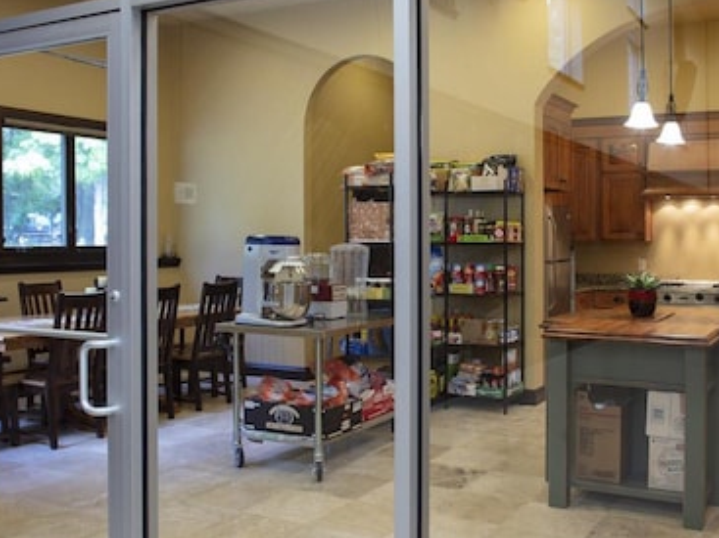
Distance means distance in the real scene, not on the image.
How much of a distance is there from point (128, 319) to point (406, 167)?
1.07 metres

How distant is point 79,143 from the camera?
2.91m

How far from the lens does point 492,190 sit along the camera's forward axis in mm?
3695

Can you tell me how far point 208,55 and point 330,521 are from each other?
6.72 ft

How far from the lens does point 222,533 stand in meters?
3.75

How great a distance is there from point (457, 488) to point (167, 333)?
1.30 metres

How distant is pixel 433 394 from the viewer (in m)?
2.46

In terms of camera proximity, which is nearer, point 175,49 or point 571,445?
point 175,49

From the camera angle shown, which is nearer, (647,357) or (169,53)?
(169,53)

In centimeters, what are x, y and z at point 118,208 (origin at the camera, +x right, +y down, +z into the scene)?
(-76, -19, 270)

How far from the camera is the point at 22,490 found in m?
4.13

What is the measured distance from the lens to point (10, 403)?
4308mm

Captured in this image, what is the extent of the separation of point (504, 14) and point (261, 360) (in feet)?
6.88

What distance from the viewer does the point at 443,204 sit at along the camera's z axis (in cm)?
279

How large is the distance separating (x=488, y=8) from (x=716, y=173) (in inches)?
84.5

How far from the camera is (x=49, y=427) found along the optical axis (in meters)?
4.50

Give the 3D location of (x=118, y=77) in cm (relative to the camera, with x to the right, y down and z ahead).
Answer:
(-75, -60, 270)

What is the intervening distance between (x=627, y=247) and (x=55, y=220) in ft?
9.34

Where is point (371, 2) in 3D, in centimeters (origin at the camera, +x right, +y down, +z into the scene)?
(4, -83, 265)

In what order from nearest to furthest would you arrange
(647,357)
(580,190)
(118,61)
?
(118,61)
(647,357)
(580,190)

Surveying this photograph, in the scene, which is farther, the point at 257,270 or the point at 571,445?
the point at 571,445

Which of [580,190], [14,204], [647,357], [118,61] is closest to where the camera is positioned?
[118,61]

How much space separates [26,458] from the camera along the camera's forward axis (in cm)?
442
